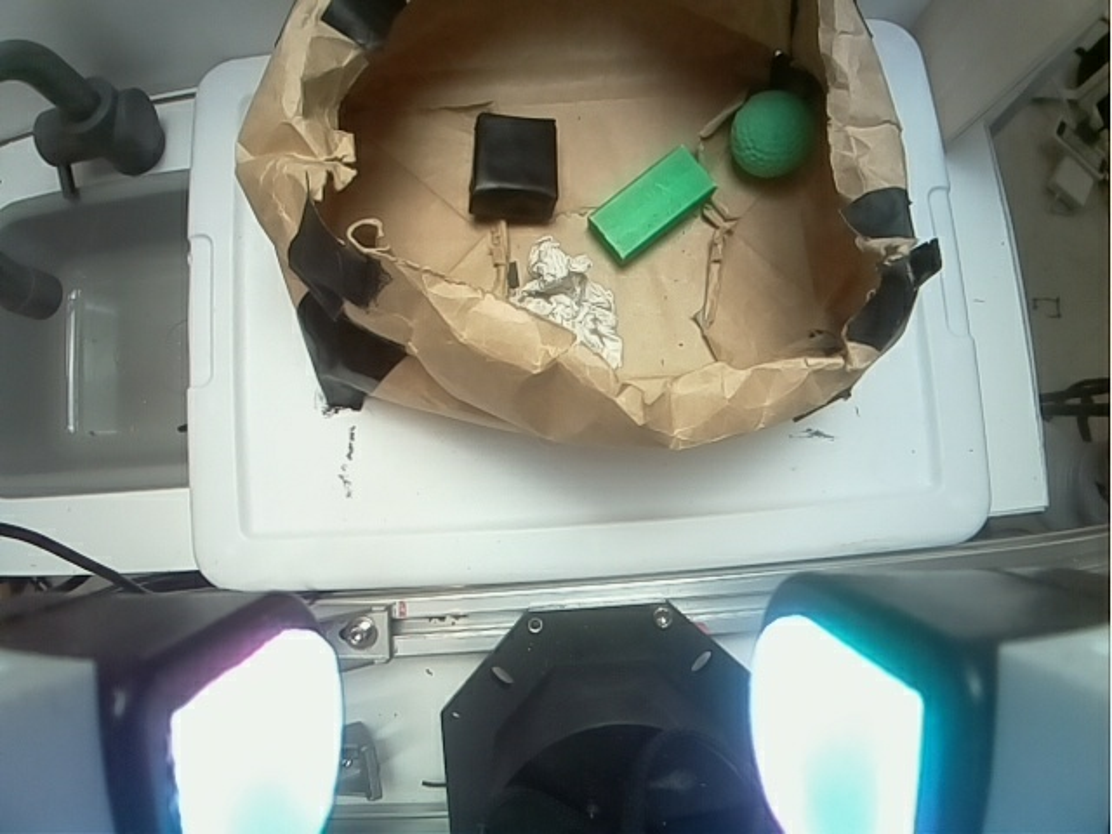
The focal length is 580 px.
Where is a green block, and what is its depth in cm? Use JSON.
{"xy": [650, 205], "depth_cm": 29.0}
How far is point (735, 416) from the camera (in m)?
0.188
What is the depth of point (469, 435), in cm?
29.5
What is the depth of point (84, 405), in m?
0.307
